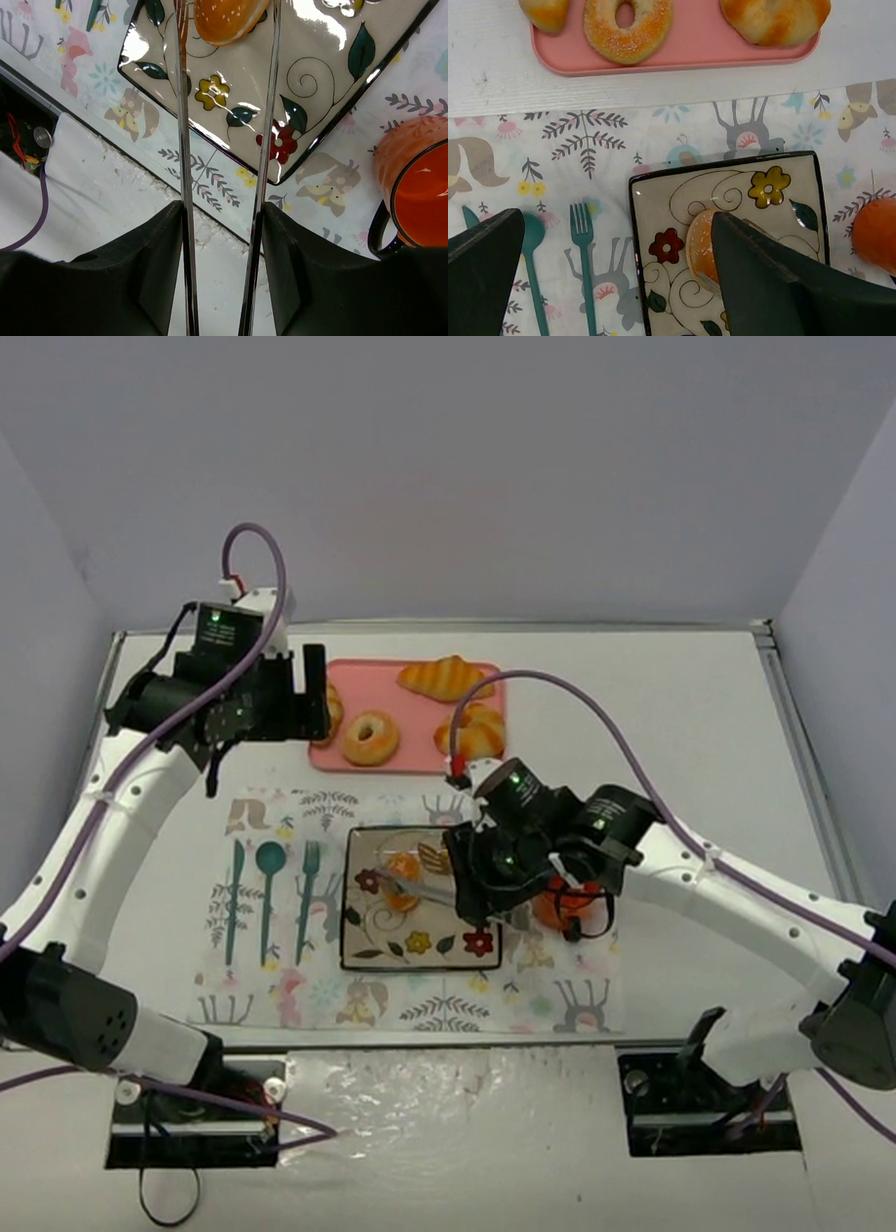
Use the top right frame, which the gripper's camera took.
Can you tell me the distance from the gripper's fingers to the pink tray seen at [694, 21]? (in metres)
about 0.312 metres
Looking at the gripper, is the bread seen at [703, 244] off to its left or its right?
right
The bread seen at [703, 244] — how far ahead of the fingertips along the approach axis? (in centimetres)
about 10.1 centimetres
